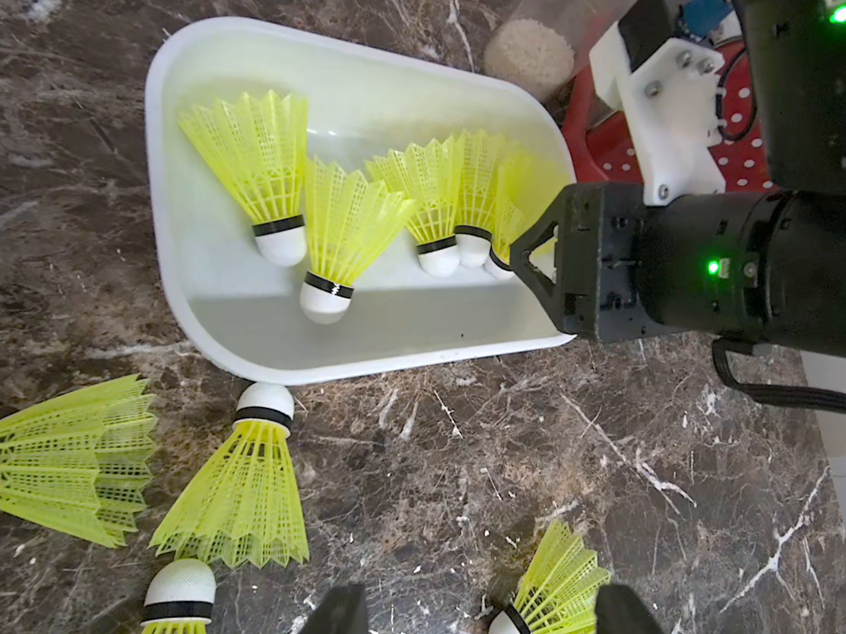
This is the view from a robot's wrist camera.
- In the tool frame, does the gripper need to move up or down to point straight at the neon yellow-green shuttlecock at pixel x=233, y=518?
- Down
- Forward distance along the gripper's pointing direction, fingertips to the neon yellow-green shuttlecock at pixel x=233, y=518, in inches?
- 3.3 inches
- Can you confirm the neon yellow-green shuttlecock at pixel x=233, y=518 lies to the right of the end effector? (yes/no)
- No
